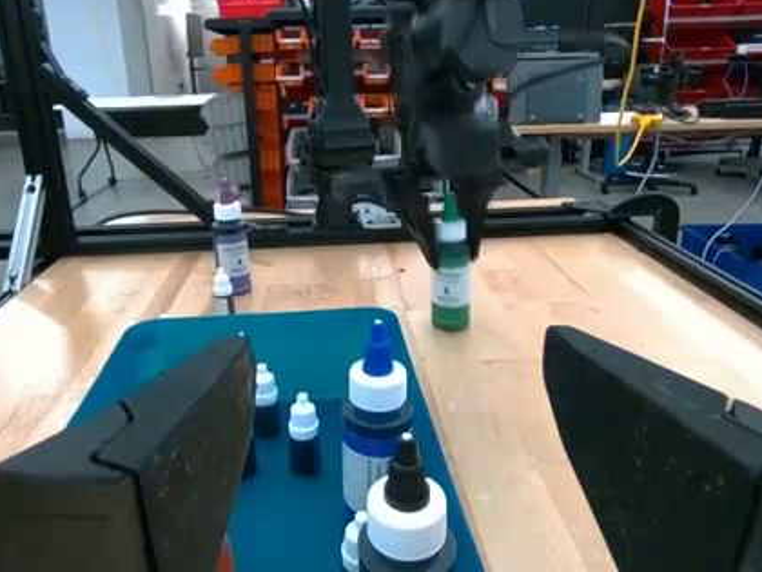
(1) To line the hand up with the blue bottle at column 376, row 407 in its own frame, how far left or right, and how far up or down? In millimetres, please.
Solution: right by 4 millimetres, down by 111 millimetres
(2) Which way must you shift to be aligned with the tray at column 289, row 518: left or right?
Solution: left
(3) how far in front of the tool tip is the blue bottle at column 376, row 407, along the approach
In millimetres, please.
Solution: 135 millimetres
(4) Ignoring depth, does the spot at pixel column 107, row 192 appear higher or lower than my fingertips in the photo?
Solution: higher
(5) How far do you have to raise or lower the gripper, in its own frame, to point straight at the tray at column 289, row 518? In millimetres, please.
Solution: down by 199 millimetres
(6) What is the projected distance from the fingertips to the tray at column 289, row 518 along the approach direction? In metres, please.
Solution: 0.156 metres
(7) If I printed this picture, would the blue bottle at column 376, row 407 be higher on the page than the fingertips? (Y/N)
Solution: N
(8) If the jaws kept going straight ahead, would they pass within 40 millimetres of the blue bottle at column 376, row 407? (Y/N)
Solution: N
